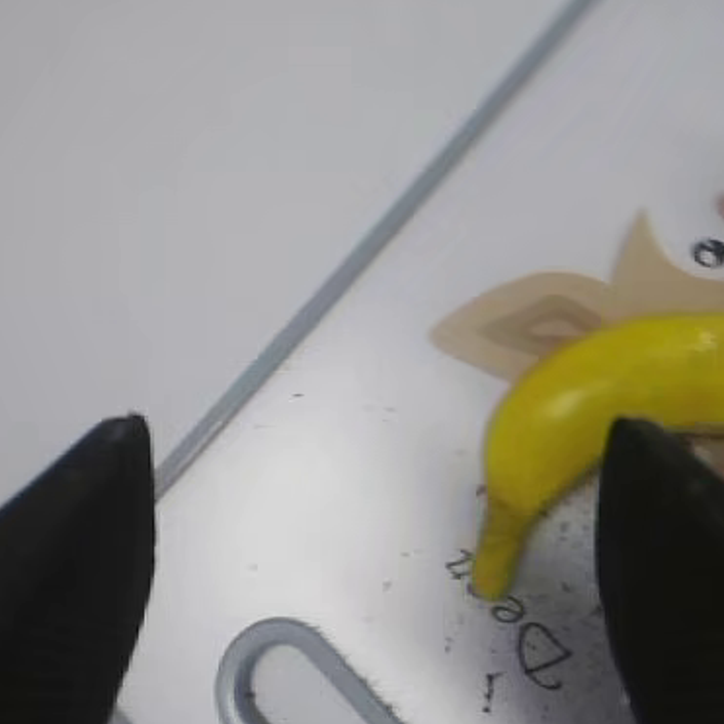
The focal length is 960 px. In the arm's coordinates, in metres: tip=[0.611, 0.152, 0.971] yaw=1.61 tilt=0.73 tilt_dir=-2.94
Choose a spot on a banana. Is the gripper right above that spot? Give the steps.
Banana: pixel (699, 373)
Going straight down, the gripper lands at: (451, 556)
Error right in the picture: about 0.074 m
Error up in the picture: about 0.048 m
Picture right, in the arm's axes = (cos(yaw), sin(yaw)) = (cos(1.61), sin(1.61)) = (-0.039, 0.999)
Picture up, in the arm's axes = (-sin(yaw), cos(yaw)) = (-0.999, -0.039)
Move = error right * picture right + error up * picture up = 0.074 * (-0.039, 0.999) + 0.048 * (-0.999, -0.039) = (-0.051, 0.072) m
Goal = tip + move = (0.611, 0.152) + (-0.051, 0.072) = (0.560, 0.224) m
Distance to move = sqrt((-0.051)^2 + 0.072^2) = 0.088 m
Lined up (within 0.02 m)? 0.088 >= 0.02, so no
